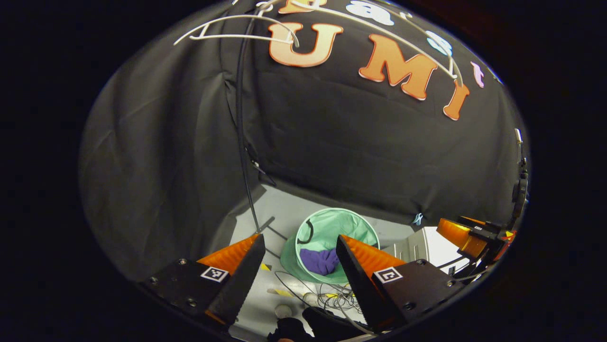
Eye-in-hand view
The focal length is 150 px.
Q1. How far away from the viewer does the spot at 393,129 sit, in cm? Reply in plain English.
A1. From the viewpoint of this photo, the spot at 393,129 is 59.0 cm away.

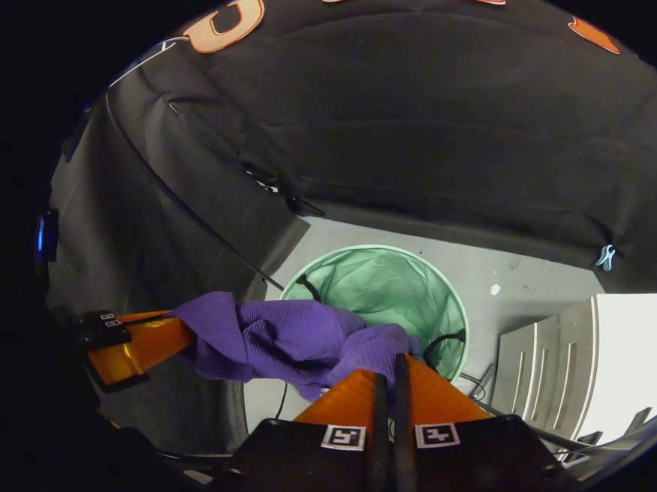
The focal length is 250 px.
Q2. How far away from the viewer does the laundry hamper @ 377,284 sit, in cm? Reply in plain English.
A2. From the viewpoint of this photo, the laundry hamper @ 377,284 is 59.4 cm away.

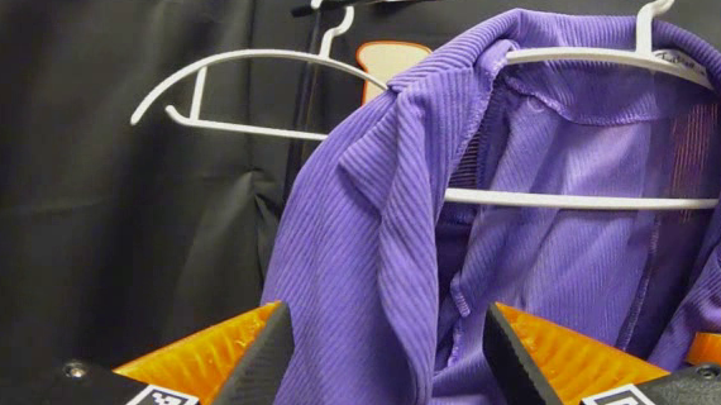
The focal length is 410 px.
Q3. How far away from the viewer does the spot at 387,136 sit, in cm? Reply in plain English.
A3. From the viewpoint of this photo, the spot at 387,136 is 17.1 cm away.

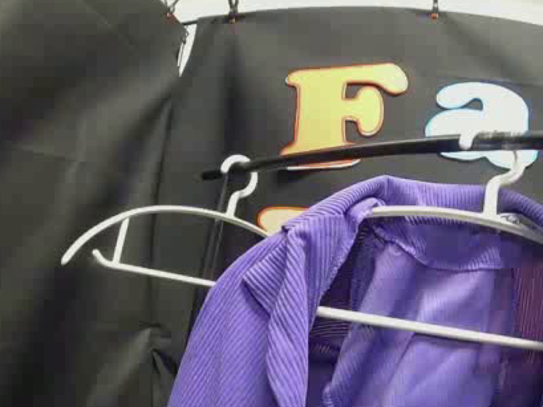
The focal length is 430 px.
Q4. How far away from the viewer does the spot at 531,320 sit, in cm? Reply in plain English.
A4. From the viewpoint of this photo, the spot at 531,320 is 28.5 cm away.

